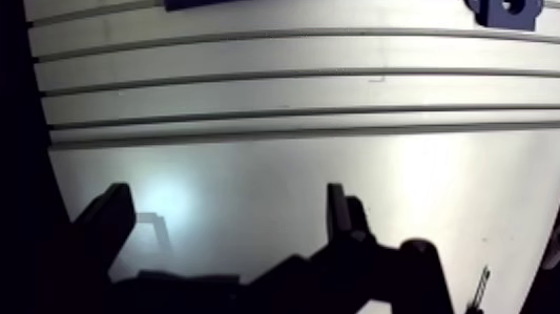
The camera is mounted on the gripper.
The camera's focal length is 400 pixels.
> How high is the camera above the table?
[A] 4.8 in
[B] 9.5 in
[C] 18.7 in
C
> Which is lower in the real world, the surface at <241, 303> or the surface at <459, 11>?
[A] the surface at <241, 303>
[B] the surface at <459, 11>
B
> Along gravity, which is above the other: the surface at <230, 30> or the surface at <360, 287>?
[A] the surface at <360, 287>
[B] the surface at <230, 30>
A
